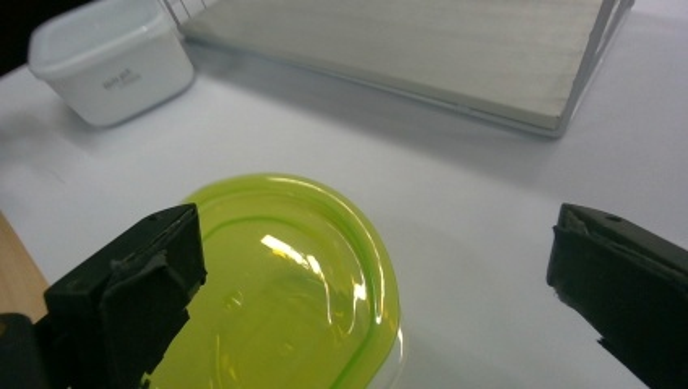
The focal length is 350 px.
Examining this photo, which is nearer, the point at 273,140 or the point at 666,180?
the point at 666,180

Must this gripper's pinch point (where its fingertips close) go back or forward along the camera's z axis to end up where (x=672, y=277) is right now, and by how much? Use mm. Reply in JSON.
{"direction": "back", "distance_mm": 54}

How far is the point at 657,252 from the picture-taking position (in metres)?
0.06

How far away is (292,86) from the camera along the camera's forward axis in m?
0.30

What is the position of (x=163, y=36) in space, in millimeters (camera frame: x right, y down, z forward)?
(-146, -128, 283)

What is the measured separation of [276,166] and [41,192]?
201 millimetres

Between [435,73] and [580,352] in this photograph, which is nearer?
[580,352]

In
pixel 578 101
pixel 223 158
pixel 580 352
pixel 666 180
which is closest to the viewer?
pixel 580 352

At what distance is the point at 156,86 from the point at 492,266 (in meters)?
0.30

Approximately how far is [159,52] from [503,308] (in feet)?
1.02

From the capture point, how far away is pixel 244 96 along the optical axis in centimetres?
30.7

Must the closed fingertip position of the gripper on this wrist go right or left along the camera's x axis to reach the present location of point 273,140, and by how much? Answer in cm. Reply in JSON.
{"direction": "left", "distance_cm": 6.1}

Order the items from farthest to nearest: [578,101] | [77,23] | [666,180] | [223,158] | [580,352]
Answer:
1. [77,23]
2. [223,158]
3. [578,101]
4. [666,180]
5. [580,352]

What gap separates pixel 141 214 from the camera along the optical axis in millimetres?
244

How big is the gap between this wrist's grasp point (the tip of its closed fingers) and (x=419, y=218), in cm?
9.0

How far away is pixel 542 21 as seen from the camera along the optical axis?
0.26m

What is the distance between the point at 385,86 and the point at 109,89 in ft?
0.73

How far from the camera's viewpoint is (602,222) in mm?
73

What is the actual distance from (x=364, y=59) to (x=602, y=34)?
15.2cm

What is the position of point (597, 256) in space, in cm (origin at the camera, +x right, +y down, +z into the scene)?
(5.2, 1.3, 7.1)

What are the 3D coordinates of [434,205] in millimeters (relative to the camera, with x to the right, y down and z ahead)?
(51, 6, 199)

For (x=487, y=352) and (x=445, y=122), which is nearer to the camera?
(x=487, y=352)

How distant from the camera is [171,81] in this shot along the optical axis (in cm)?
31.1

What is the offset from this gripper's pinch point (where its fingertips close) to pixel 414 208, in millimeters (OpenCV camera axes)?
(32, 2, 88)

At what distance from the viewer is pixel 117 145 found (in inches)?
11.87

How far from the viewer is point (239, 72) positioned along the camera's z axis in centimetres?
33.3

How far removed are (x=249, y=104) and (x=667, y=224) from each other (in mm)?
282
